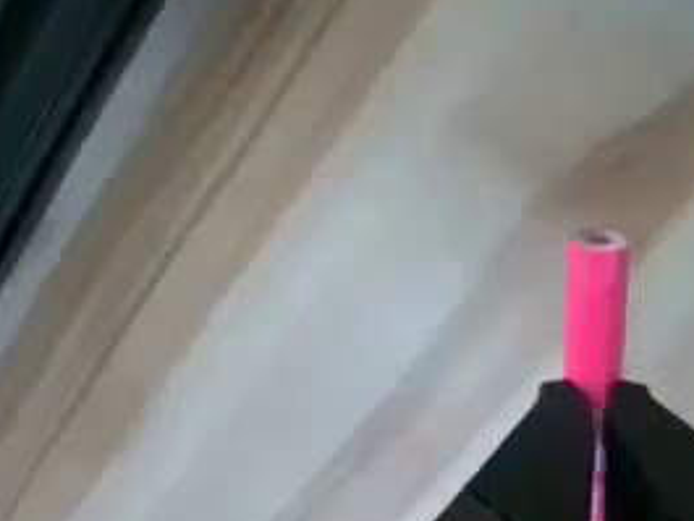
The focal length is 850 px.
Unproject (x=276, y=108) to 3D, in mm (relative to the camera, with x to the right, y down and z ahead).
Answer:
(-11, -27, 156)

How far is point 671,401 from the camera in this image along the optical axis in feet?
0.506

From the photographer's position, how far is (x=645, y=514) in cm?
7.2

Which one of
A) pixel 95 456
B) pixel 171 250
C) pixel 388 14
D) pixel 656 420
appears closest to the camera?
pixel 656 420

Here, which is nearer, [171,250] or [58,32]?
[58,32]

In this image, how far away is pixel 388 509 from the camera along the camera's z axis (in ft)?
0.591

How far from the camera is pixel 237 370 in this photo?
17.8cm

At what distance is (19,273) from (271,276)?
51 millimetres

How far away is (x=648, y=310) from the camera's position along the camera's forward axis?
149 mm

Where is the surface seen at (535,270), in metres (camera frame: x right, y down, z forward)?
(0.035, 0.002, 0.153)

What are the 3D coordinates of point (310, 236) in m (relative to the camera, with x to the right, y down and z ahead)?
(-0.006, -0.004, 0.163)

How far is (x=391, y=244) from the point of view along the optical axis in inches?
6.27

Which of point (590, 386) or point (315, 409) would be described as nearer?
point (590, 386)

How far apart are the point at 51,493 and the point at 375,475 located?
0.074 m

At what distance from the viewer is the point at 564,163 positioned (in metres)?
0.145

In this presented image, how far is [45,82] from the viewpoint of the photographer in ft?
0.485

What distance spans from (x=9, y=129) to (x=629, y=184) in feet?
0.337

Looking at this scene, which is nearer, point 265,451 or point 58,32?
point 58,32

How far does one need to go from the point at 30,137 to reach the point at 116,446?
0.237ft

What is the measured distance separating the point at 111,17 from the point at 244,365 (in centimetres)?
6.9

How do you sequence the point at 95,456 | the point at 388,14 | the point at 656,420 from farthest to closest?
the point at 95,456 → the point at 388,14 → the point at 656,420

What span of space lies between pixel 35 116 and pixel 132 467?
0.080 metres

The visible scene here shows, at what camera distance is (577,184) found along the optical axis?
0.145m
